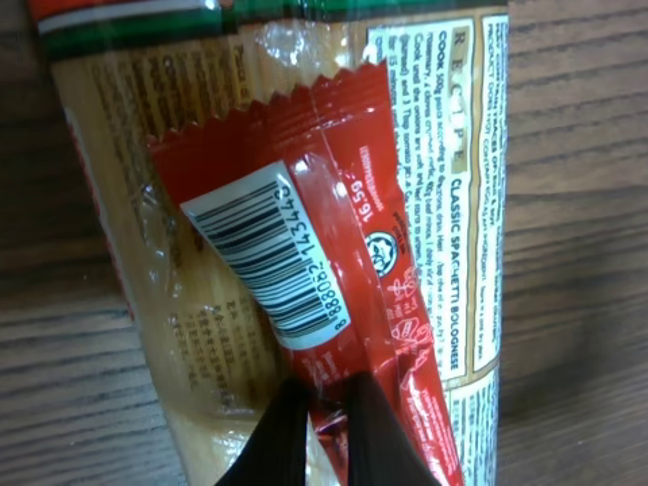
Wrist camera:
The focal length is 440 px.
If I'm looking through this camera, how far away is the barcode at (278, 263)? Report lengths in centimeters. 7.2
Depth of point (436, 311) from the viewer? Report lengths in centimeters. 8.9
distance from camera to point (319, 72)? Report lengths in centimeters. 6.6
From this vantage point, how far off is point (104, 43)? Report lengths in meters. 0.062
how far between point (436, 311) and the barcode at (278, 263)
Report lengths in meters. 0.037
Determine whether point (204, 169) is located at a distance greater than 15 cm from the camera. no
